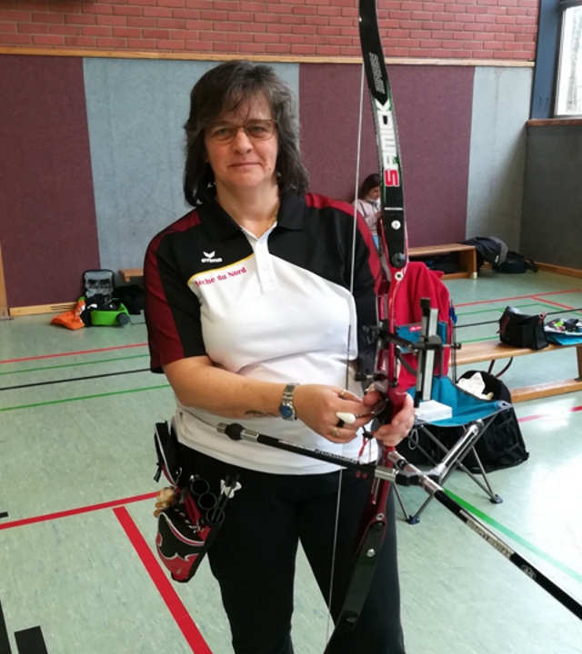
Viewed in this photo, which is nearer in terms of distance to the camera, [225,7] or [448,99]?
[225,7]

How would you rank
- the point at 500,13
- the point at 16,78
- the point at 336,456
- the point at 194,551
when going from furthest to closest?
the point at 500,13 > the point at 16,78 > the point at 194,551 > the point at 336,456

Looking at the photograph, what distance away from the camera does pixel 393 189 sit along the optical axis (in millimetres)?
1057

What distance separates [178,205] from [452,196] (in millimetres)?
2768

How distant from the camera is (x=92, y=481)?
266 cm

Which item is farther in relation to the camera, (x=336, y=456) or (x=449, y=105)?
(x=449, y=105)

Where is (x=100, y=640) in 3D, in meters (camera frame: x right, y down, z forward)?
(-0.50, 0.83, 1.80)

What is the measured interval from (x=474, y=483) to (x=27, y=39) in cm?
447

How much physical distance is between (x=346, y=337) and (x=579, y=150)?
6137 millimetres

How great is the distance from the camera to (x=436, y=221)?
22.4ft

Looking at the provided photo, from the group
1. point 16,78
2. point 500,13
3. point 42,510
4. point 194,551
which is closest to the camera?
point 194,551

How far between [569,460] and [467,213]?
15.1ft

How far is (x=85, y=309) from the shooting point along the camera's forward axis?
5.22 meters

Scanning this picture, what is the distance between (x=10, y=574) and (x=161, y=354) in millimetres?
1352

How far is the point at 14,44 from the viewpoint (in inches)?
197

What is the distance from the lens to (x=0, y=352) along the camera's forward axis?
445 cm

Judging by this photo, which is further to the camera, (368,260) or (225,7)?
(225,7)

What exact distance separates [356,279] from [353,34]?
18.2 feet

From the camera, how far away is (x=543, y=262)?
7020 mm

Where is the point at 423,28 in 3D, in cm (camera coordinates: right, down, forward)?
(122, -275, 632)

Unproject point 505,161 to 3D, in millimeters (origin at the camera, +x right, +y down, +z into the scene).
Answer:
(2197, -1703, 7047)

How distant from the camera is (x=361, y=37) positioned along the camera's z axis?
3.38ft

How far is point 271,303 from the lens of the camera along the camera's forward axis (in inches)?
42.5
